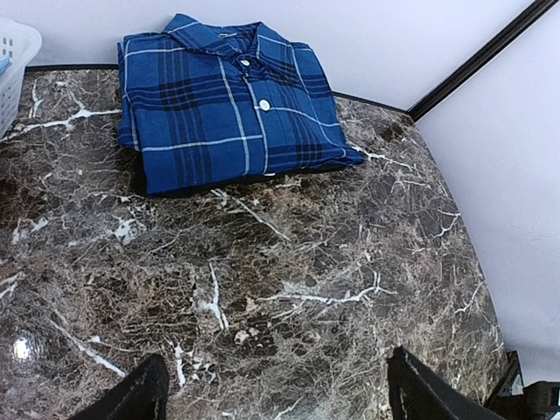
The plaid shirt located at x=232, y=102 lies ahead of the gripper tips, along the gripper axis, by 24.8cm.
Along the tool axis, the white button located at x=263, y=102 sits beyond the tool tip by 25.8cm.
In the pointing direction, the distance still to close between the jaws and the collar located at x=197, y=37 is 29.2cm.
Aligning the fingers with the white button located at x=263, y=102, as seen in the wrist camera, takes a vertical move of 6.8cm up.
In this camera frame, the fingers aim at the collar once they move up.
